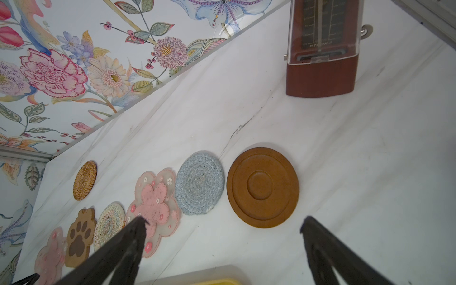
Query: Along the approach vector, what's the offset from the TCP to the brown disc at pixel (262,181) in mm? No need to be exact.
Result: 125 millimeters
Query: Along the gripper's own up/down axis, how far is the brown metronome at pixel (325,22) from the gripper's pointing line in mm? No need to be exact.
Result: up: 112 millimeters
Query: how far do the fingers have to go forward to get to the brown metronome
In mm, please. No need to be exact.
Result: 145 millimeters
Query: Left or right: where is the brown metronome relative to the jaws?
Result: right
Query: What lateral offset separates the brown disc at pixel (262,181) from the gripper's fingertips in mm? No need to be exact.
Result: right: 64 millimeters
